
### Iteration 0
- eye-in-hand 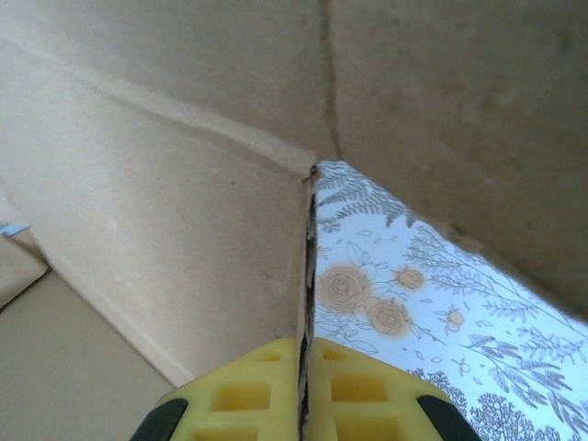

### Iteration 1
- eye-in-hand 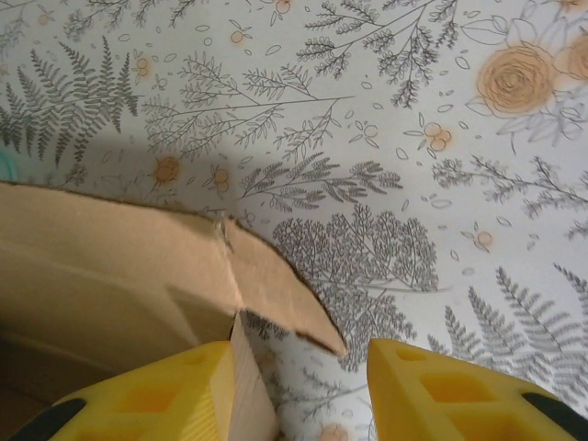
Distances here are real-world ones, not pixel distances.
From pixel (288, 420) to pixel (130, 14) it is 32.2 cm.
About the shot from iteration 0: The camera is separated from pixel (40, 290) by 30.3 cm.
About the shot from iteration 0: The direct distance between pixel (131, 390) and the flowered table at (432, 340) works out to 22.3 cm.
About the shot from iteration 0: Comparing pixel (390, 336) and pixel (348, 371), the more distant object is pixel (390, 336).
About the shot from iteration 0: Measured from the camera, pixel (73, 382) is 26.1 cm away.
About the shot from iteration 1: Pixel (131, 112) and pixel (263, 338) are 19.6 cm apart.
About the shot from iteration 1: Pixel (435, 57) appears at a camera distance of 21.6 cm.
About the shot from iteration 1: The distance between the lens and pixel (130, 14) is 27.2 cm.
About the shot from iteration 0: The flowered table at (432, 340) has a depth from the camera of 26.8 cm.
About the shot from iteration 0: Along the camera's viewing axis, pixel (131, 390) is 25.6 cm out.
